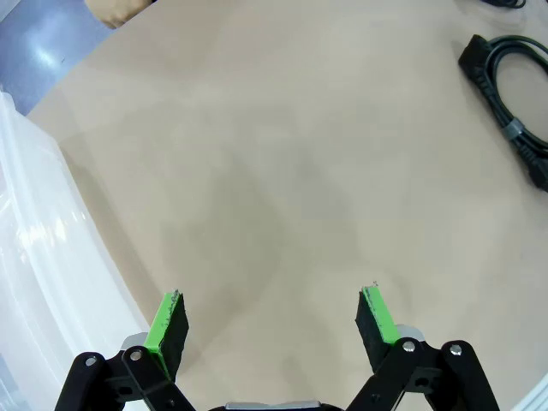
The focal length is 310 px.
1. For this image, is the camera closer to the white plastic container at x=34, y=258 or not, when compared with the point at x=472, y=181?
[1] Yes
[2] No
[1]
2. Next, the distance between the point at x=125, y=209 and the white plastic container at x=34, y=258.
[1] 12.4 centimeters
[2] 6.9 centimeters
[1]
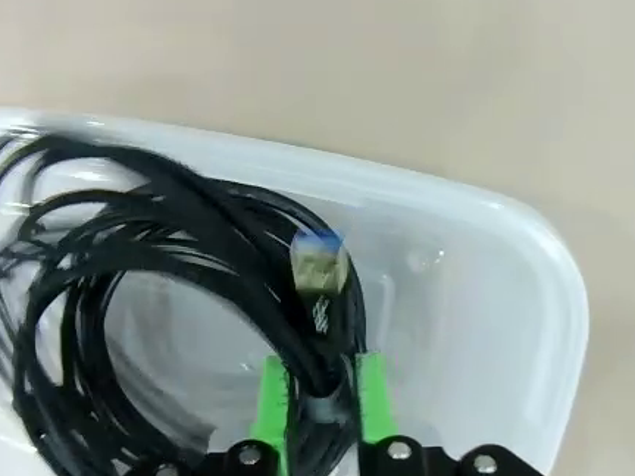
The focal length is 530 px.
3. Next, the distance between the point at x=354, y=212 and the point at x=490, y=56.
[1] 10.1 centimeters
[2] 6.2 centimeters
[1]
